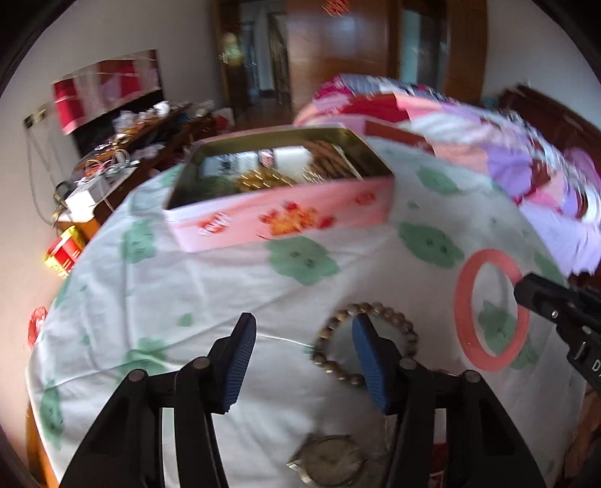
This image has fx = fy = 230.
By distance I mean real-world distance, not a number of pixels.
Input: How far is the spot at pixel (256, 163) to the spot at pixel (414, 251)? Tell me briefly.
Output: 21.6 cm or so.
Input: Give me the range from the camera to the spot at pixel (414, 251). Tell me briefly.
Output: About 17.8 cm from the camera.
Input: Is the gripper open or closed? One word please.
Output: Open
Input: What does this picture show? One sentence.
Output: A gripper faces a cloth-covered table holding an open pink tin of odds and ends, a beaded bracelet, a pink ring and a watch, with a bed and a cluttered desk in the room behind.
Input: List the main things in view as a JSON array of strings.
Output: ["table with a white and green cloth", "open box with items inside", "beaded bracelet", "pink ring", "watch", "bed with colourful bedding", "cluttered desk", "gripper fingers"]
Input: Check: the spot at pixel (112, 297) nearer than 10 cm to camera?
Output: No
